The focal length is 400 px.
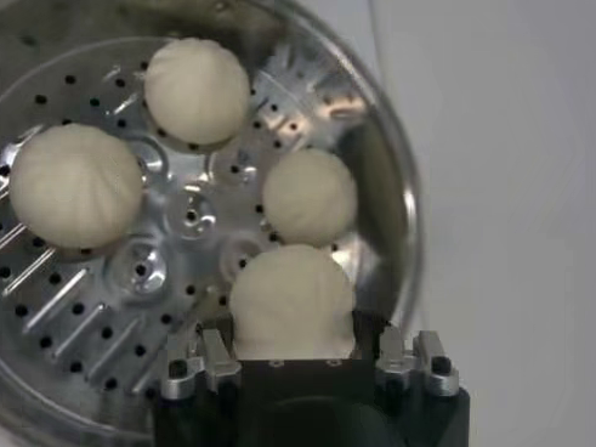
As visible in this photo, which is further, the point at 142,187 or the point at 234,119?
the point at 234,119

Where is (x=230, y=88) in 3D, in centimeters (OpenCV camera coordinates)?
(-4.7, -9.3, 27.6)

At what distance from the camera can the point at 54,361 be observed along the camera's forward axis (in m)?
0.222

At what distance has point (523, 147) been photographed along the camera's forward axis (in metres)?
0.466

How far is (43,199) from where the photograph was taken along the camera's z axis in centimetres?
21.2

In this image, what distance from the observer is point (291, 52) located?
30.6 cm

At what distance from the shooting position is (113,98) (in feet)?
0.917

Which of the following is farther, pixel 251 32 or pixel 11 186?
pixel 251 32

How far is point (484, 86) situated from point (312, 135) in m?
0.266

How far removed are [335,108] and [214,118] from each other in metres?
0.099

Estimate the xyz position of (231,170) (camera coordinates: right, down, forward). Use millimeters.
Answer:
(-52, -40, 305)

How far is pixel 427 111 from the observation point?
1.571 ft

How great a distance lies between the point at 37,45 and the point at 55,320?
0.172 meters

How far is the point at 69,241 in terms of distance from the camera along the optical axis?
226 mm

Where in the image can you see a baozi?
[290,304]

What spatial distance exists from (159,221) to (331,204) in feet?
0.398

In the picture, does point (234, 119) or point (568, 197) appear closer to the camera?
point (234, 119)

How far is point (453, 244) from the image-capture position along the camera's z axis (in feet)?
1.437
